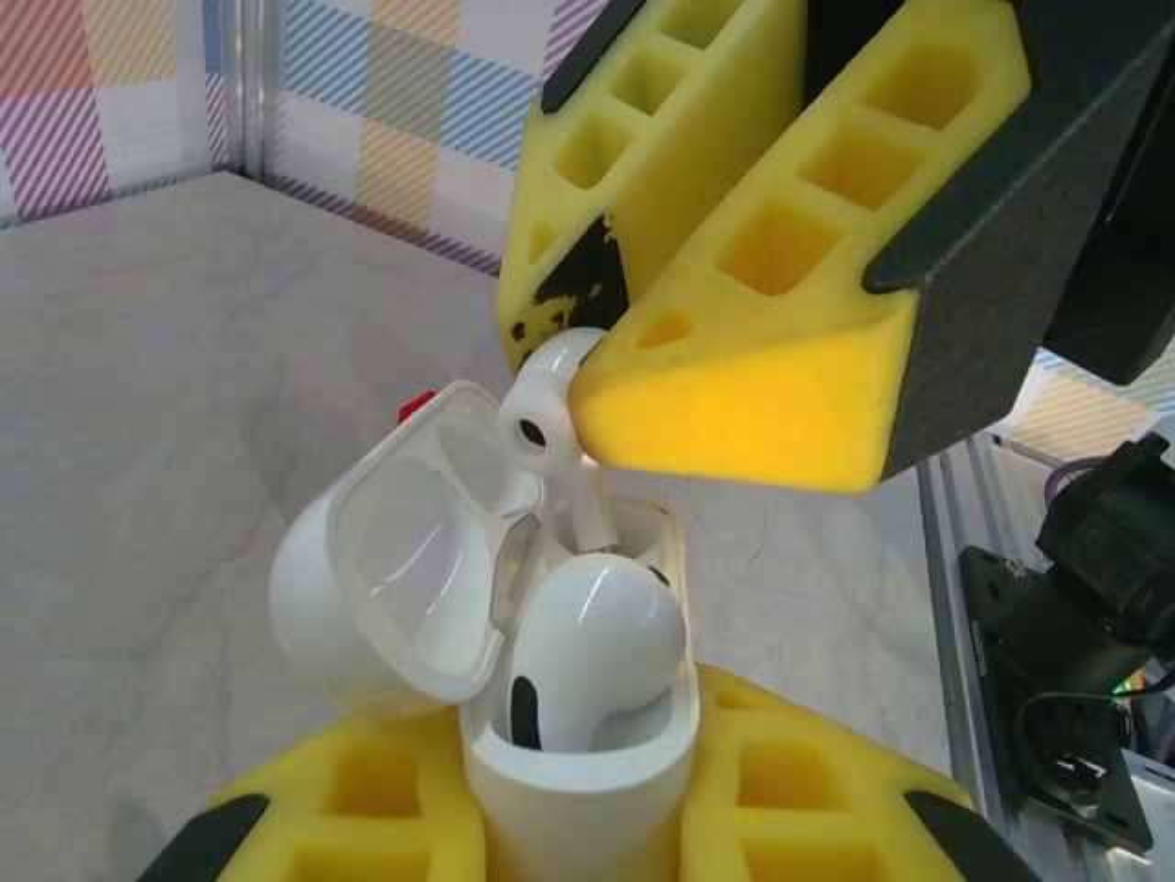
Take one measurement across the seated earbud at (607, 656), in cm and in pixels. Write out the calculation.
Actual span ≈ 1.4 cm
Opposite edges: (516, 642), (676, 668)
Apparent span = √((676 - 516)² + (668 - 642)²) = 162 px
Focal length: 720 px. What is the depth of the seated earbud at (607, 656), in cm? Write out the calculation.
Depth = focal length · actual span / apparent span = 720 · 1.4 / 162 = 6.2 cm
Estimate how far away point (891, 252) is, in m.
0.069
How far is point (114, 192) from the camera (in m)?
0.638
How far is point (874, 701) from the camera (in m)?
0.380
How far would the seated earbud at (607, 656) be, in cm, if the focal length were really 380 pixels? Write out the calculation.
Depth = focal length · actual span / apparent span = 380 · 1.4 / 162 = 3.3 cm
